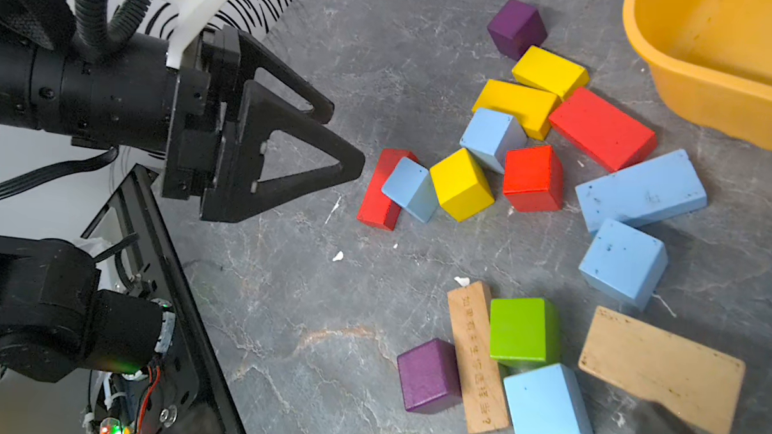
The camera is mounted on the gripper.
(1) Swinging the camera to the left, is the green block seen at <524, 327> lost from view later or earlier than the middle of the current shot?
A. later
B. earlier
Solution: B
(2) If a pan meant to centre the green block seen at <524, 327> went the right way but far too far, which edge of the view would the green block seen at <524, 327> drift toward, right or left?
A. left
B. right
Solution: A
